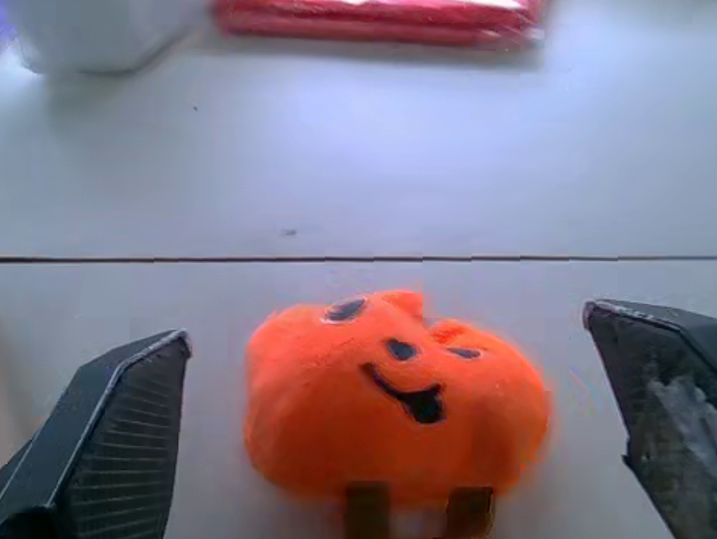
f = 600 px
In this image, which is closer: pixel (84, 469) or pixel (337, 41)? pixel (84, 469)
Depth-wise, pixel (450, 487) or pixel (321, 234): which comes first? pixel (450, 487)
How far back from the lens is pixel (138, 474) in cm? 7.4 cm
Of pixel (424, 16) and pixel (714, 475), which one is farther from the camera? pixel (424, 16)
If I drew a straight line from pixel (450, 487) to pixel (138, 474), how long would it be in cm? 9.1 cm
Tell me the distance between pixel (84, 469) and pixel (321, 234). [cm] 18.0 cm
